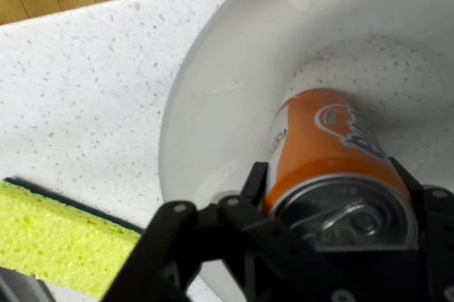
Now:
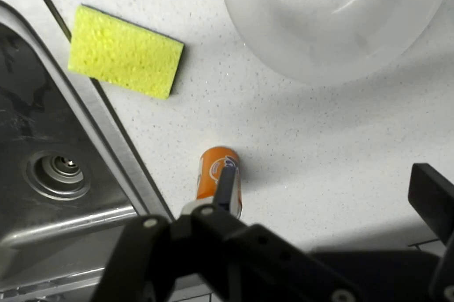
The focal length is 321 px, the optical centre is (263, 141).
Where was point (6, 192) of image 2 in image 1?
out of view
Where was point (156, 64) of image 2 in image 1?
[100, 263]
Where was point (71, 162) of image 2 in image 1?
hidden
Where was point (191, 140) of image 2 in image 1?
out of view
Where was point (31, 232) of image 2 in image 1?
out of view
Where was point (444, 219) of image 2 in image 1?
on the gripper
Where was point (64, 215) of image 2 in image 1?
out of view
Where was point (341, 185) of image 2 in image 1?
out of view
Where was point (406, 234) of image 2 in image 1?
out of view
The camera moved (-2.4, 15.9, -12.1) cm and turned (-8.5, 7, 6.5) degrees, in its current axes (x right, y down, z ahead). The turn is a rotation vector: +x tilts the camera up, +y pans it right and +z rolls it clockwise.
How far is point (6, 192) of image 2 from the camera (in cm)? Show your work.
Same point in image 1: out of view, so can't triangulate
Depth by eye ≈ 61.3 cm
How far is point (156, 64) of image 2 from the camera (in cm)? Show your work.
Same point in image 1: (100, 263)
Lens distortion: small
Corrected for the turn = (100, 263) rotated by (8.5, -7, -6.5) degrees = (70, 237)
Shift in y = 237 - 64 = 173 px
Pixels from centre = 237 - 141 = 96 px
Depth = (focal length × move down - pixels from centre × move ahead) / shift = (321 × 15.9 - 96 × (-12.1)) / 173 = (5103.9 - (-1161.6)) / 173 = 6265.5 / 173 = 36.2 cm
